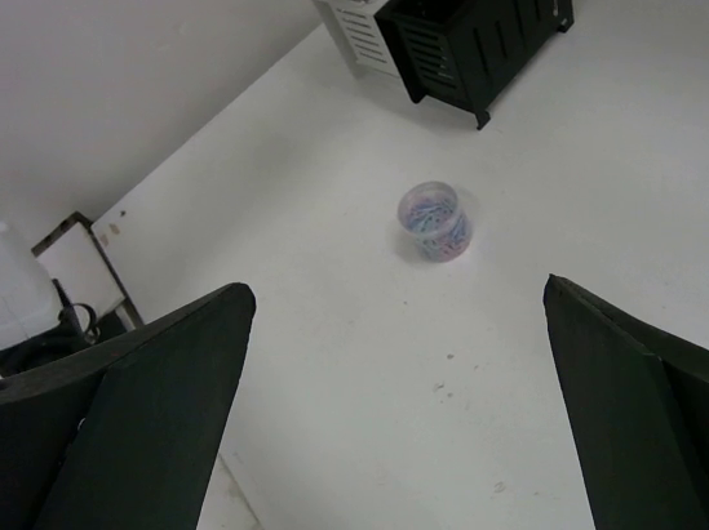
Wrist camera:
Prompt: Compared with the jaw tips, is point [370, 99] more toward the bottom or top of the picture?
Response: top

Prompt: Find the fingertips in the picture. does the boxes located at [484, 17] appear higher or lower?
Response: higher

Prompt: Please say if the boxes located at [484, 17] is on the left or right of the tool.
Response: right

